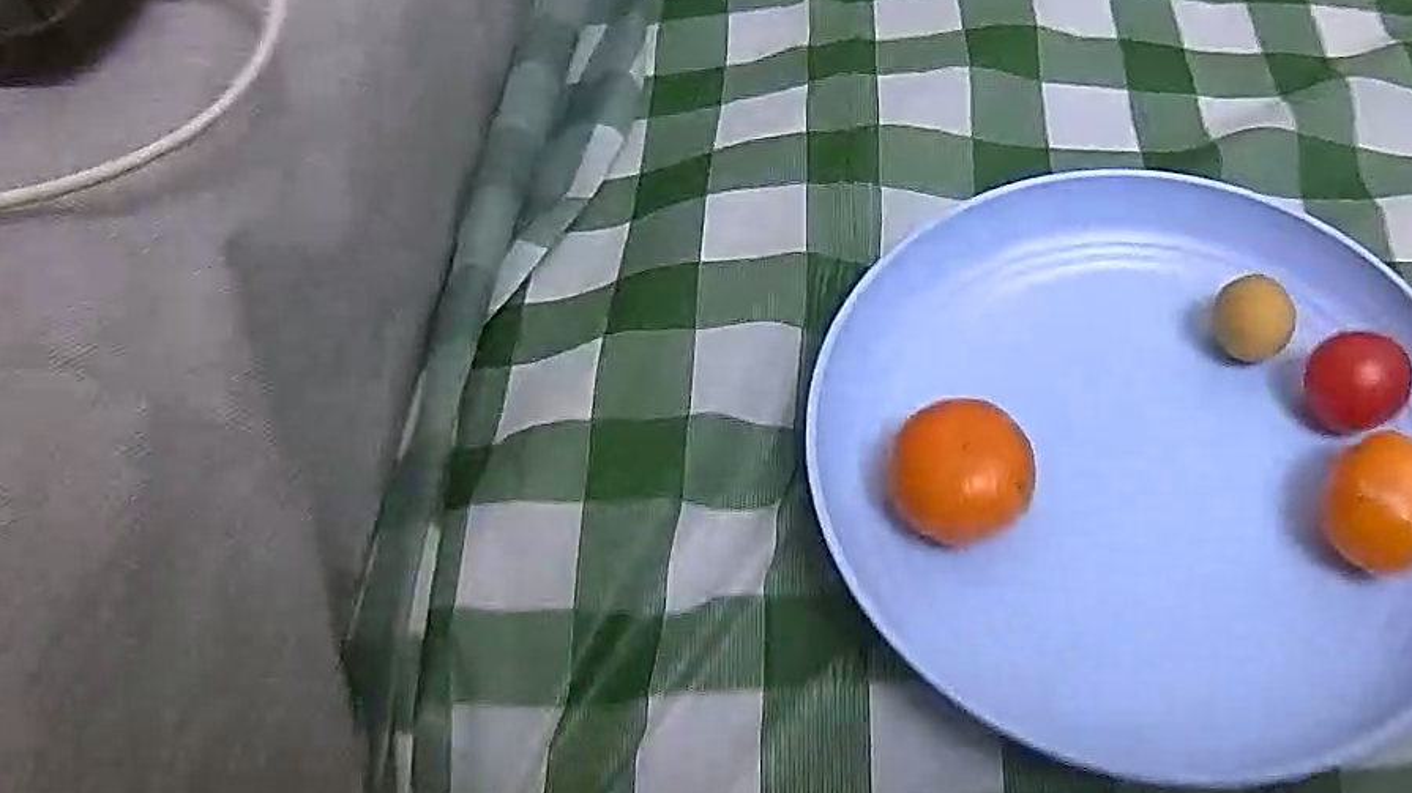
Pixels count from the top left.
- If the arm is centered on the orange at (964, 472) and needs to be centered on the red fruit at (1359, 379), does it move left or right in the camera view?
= right
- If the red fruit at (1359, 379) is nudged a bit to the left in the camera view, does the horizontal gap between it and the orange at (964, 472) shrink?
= yes
